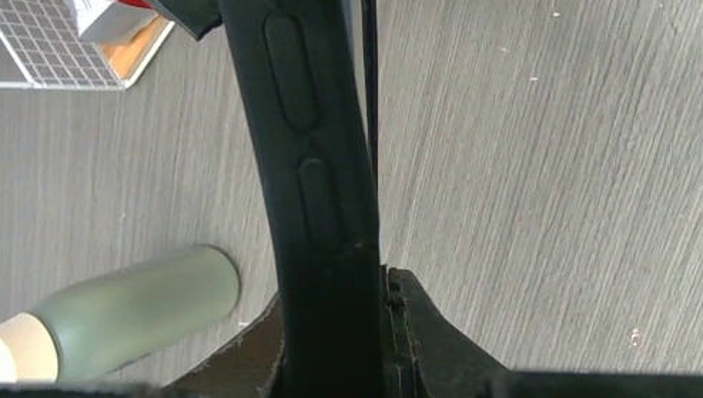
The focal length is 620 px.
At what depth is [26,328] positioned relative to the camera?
1.143ft

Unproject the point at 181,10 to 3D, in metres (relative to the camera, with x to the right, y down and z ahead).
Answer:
(-0.019, -0.021, 0.068)

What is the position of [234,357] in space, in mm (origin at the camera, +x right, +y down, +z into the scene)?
(-16, 22, 87)

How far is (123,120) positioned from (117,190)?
60mm

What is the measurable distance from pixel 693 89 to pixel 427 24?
145 mm

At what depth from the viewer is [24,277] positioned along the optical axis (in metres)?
0.611

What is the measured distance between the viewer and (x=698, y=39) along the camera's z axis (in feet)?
0.942

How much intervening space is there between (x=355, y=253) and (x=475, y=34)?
30.0 centimetres

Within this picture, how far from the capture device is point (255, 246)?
45.0 cm

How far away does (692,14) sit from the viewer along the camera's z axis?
11.30 inches

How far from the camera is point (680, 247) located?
0.305 meters

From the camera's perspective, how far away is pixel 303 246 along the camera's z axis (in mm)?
67

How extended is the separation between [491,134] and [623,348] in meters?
0.137

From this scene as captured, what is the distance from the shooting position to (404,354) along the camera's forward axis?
0.291ft

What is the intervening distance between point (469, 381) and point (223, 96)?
0.394 meters

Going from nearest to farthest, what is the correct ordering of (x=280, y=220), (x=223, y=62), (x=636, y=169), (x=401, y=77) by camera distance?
(x=280, y=220)
(x=636, y=169)
(x=401, y=77)
(x=223, y=62)

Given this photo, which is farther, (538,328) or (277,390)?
(538,328)

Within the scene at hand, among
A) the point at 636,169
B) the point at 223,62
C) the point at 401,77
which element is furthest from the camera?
the point at 223,62

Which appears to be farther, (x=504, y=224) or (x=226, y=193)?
(x=226, y=193)

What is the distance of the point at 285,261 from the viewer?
0.222 feet

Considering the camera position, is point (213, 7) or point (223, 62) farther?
point (223, 62)

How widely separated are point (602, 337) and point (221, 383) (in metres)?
0.303

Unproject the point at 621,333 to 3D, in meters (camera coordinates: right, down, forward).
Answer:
(0.145, 0.072, 0.327)
